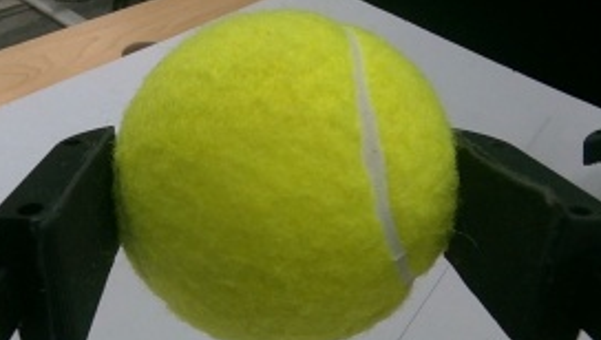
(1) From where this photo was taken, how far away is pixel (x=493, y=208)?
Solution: 9 centimeters.
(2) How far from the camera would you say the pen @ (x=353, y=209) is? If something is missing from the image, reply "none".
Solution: none
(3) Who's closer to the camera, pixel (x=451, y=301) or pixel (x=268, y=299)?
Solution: Pixel (x=268, y=299).
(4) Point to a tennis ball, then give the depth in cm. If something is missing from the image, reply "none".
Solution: (x=286, y=175), 8 centimeters
